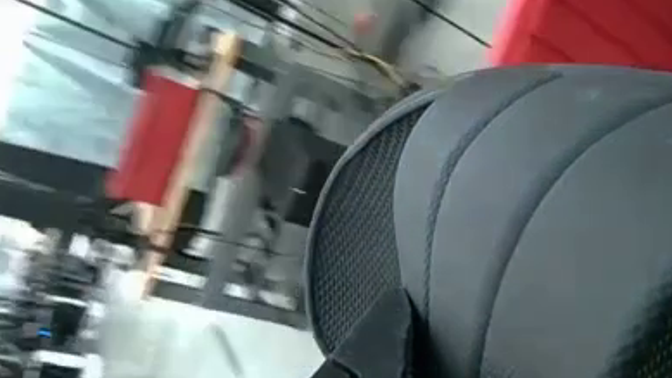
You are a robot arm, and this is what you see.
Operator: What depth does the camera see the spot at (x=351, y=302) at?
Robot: around 0.129 m
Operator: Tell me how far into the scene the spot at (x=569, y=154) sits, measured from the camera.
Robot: around 0.077 m
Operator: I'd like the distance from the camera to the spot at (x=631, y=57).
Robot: around 0.410 m
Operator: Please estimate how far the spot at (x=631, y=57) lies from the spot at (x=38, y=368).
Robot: around 5.173 m
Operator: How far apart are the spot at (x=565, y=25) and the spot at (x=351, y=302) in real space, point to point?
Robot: around 0.327 m
